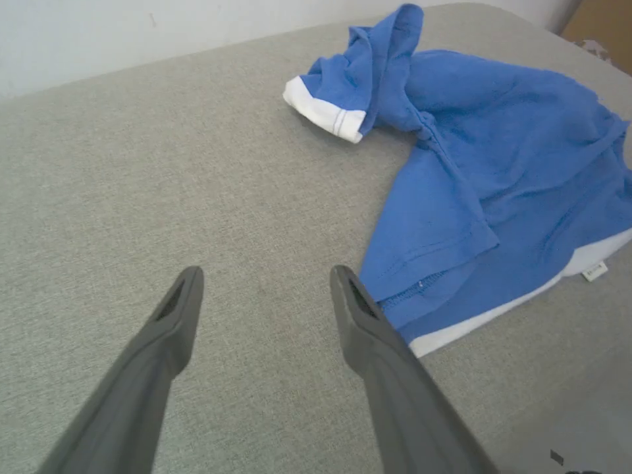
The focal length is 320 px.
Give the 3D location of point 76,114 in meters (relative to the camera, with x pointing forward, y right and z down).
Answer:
(0.302, -0.247, -0.127)

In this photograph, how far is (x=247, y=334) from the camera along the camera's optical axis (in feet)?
0.671

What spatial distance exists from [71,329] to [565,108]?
37.2cm

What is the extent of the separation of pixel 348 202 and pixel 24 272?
238mm

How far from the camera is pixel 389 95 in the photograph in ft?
0.862

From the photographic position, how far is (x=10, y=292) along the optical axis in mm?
190

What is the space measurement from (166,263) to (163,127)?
14.9 centimetres

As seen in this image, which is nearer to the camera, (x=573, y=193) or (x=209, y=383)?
(x=209, y=383)

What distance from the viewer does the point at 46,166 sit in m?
0.252

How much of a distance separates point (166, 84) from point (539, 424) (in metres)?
0.439

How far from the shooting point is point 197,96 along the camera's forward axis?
12.83 inches

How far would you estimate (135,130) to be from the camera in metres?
0.286

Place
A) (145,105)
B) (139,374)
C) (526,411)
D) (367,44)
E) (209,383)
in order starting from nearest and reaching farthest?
(139,374) < (209,383) < (526,411) < (367,44) < (145,105)

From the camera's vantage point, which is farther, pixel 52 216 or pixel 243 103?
pixel 243 103

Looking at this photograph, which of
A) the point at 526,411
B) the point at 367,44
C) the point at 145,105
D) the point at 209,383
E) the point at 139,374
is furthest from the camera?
the point at 145,105

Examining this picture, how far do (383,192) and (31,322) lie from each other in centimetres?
26.5

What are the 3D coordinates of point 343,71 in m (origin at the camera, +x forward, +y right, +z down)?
(0.265, 0.022, -0.135)

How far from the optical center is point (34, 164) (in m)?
0.254

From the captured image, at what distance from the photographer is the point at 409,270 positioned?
21.7 centimetres

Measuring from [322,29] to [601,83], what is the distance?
1.216 feet

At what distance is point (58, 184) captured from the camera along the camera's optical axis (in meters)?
0.242

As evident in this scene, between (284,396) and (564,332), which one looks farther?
(564,332)

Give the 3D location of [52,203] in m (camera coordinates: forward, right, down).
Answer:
(0.231, -0.207, -0.026)
